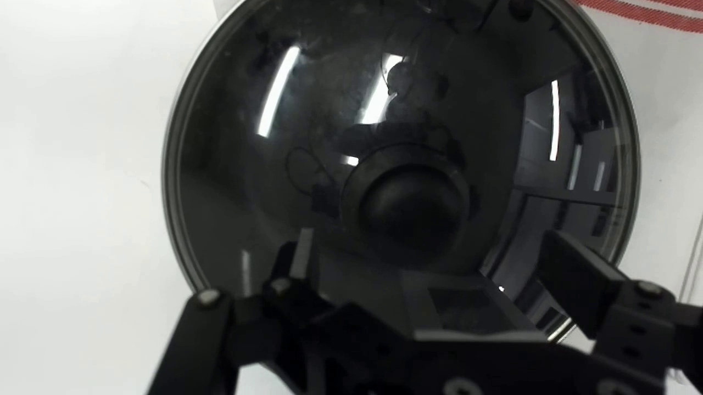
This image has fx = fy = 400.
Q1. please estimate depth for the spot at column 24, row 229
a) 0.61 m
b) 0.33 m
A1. b)

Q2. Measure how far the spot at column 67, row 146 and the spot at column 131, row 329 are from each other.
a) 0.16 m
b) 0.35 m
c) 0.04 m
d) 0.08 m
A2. a)

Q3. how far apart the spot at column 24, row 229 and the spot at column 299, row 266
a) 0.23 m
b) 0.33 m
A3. b)

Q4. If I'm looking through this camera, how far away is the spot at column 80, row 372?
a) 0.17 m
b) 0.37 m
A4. b)

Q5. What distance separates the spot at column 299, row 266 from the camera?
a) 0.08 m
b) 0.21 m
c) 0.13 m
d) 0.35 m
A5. c)

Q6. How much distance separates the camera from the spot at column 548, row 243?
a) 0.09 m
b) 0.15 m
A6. b)

